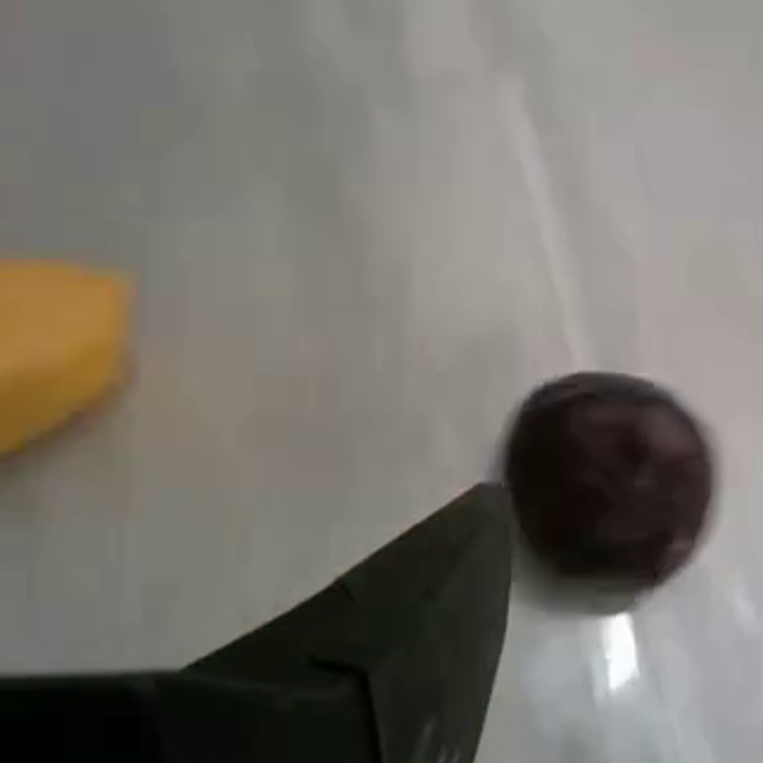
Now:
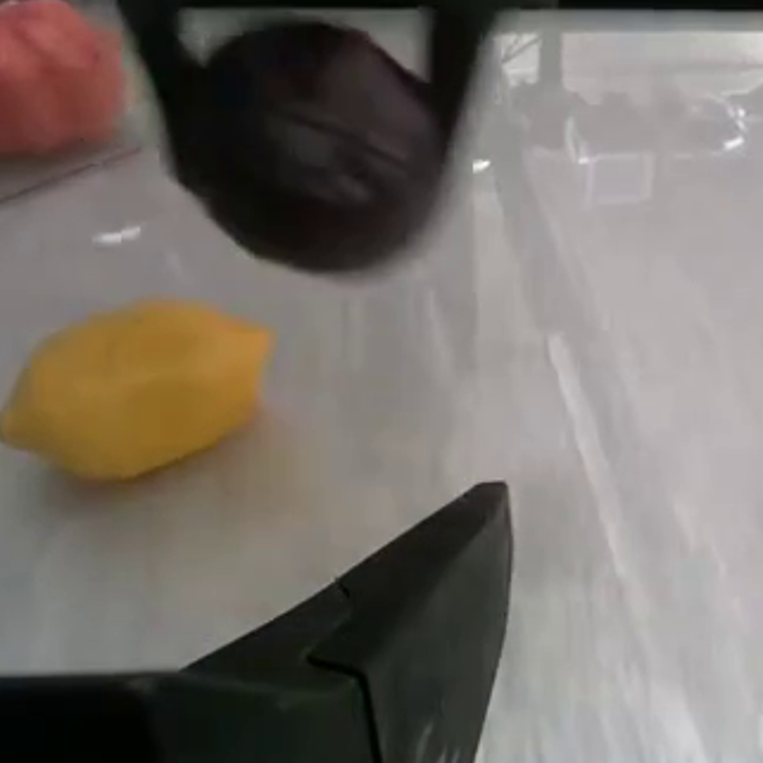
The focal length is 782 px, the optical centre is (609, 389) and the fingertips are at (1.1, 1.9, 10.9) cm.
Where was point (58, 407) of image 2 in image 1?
out of view
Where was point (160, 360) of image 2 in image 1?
out of view
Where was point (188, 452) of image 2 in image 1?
[43, 432]
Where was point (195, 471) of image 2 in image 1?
[56, 445]
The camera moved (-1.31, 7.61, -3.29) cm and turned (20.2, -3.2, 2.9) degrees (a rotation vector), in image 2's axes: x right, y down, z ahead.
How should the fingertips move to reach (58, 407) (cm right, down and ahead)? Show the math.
Same point in image 1: out of view, so can't triangulate
Depth ≈ 21.8 cm
Right of the camera ≈ -15.6 cm
Down from the camera ≈ 0.5 cm
Offset = (right, down, depth) - fingertips = (-15.6, 0.5, 21.8) - (1.1, 1.9, 10.9) = (-16.7, -1.4, 10.9) cm
Is that point where the fingertips would close? no
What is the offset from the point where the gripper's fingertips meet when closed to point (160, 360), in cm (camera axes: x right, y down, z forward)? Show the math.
Same point in image 1: out of view, so can't triangulate
Depth ≈ 22.8 cm
Right of the camera = (x - centre x) * depth / focal length = (160 - 609) * 22.8 / 782 = -13.1 cm
Down from the camera = (y - centre y) * depth / focal length = (360 - 389) * 22.8 / 782 = -0.8 cm
Offset = (right, down, depth) - fingertips = (-13.1, -0.8, 22.8) - (1.1, 1.9, 10.9) = (-14.2, -2.7, 11.9) cm
Is that point where the fingertips would close? no
